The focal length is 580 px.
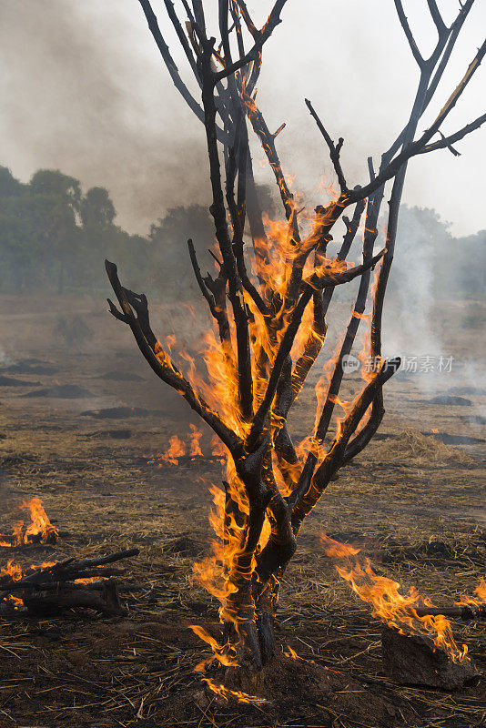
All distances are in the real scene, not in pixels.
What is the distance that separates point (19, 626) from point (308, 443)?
212 centimetres

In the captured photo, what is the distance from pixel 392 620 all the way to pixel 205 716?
4.08 ft

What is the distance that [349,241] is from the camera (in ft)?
10.9

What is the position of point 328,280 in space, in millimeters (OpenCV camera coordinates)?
(391, -383, 2643)

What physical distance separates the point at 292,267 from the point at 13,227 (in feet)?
111

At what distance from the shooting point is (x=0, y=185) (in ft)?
116

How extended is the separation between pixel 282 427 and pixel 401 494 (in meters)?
5.33

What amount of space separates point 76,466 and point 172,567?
14.8ft

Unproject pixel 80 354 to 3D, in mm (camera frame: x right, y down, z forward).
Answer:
(-7278, -428, 25766)

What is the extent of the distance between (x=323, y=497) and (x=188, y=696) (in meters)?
5.17

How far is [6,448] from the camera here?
9.90m

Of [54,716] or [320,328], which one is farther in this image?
[320,328]

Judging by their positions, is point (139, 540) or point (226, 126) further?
point (139, 540)

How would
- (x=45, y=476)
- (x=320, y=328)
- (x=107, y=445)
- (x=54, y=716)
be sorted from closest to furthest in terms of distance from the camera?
(x=54, y=716)
(x=320, y=328)
(x=45, y=476)
(x=107, y=445)

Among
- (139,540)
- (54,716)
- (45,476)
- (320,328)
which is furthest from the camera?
(45,476)

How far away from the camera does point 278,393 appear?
3.04m

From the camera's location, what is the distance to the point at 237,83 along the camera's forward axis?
118 inches

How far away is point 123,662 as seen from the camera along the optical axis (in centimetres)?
306

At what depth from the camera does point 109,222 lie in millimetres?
32156

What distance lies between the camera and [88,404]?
55.3 ft

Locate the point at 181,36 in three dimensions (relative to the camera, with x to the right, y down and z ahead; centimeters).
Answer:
(-27, -146, 257)

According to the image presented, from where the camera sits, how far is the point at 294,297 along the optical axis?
2.82m
